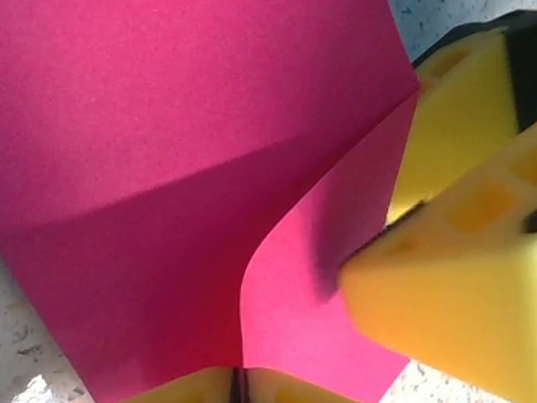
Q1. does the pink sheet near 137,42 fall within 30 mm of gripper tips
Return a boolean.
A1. False

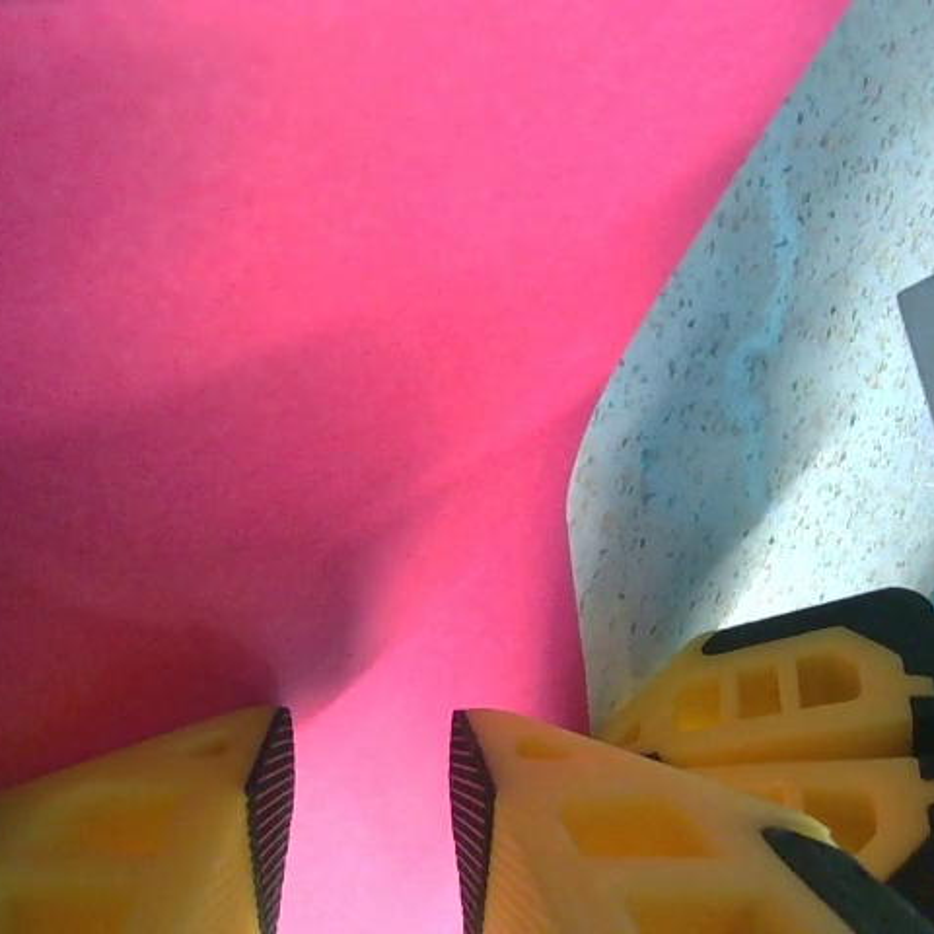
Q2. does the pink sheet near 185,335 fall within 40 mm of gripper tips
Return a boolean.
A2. False

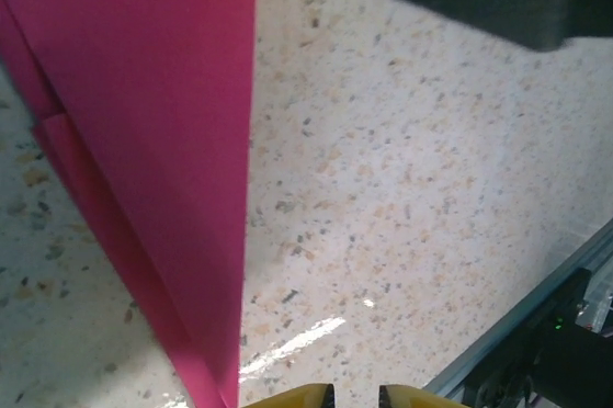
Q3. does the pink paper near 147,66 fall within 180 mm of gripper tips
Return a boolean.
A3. True

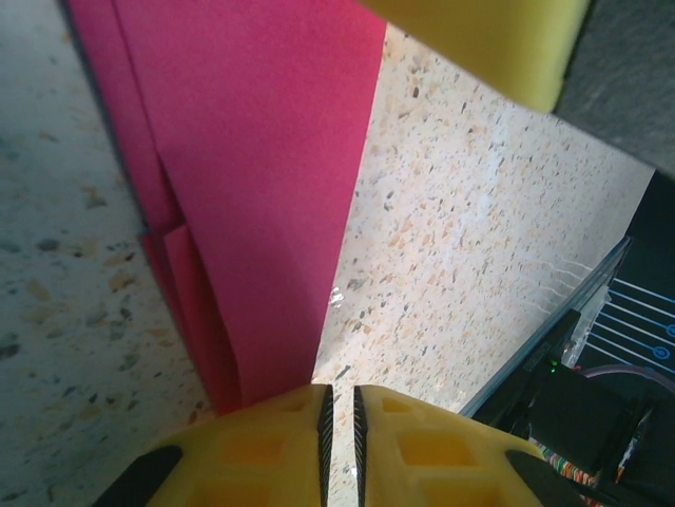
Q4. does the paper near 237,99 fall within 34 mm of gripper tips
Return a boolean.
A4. False

